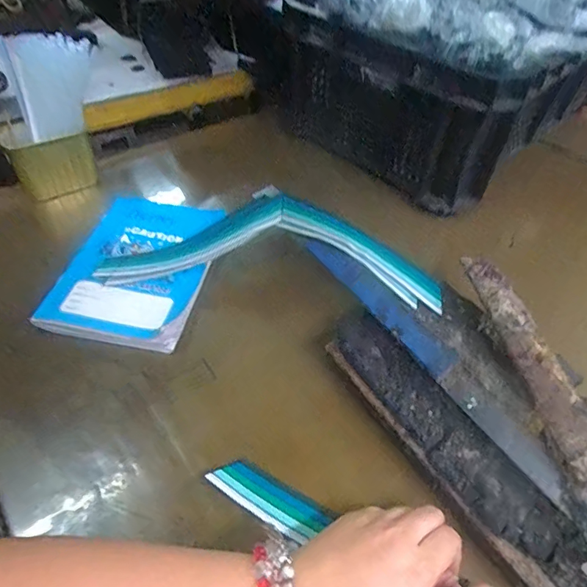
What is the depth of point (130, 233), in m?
0.486
